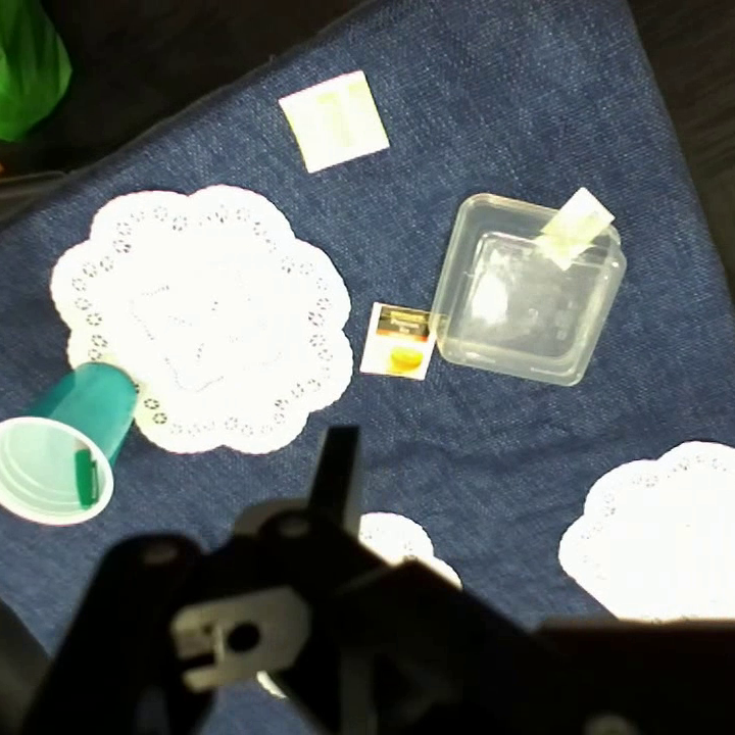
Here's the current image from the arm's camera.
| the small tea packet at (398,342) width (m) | 0.06 |
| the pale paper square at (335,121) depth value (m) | 0.57 |
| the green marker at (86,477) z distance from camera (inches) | 24 |
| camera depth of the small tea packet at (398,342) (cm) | 65 |
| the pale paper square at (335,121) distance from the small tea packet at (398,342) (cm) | 19 |
